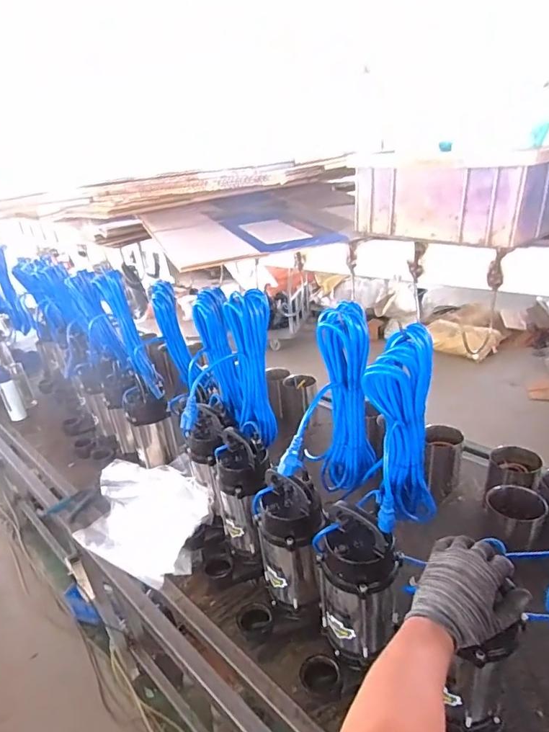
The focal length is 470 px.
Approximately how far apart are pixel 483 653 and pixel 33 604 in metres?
2.156

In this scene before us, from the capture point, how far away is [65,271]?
163.5 cm

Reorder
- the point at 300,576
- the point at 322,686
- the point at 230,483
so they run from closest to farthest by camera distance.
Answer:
the point at 322,686 < the point at 300,576 < the point at 230,483

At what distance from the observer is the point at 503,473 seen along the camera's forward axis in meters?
1.208

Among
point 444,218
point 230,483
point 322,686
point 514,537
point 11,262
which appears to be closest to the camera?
point 444,218

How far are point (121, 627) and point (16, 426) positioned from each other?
3.170 ft

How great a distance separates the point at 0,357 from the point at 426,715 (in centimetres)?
232.7

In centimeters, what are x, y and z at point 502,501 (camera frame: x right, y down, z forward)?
(56.3, 34.1, 112.8)

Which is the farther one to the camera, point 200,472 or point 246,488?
point 200,472

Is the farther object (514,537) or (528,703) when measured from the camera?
(514,537)

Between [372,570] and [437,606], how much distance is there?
157mm

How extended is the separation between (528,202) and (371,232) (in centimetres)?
20.3

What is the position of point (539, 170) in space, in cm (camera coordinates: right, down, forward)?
(27.9, -20.0, 53.3)

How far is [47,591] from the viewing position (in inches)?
82.43

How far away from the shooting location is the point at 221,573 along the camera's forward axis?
100.0cm

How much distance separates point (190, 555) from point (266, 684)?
1.290 ft

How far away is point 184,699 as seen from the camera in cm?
141.5

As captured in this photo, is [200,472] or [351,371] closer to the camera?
[351,371]

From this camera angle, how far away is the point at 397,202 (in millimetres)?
638

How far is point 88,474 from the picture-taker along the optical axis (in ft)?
5.126

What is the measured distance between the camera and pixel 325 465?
2.936 feet

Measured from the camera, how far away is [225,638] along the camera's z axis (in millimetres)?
938

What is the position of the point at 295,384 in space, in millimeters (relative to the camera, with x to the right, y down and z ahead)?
(75, 81, 1759)
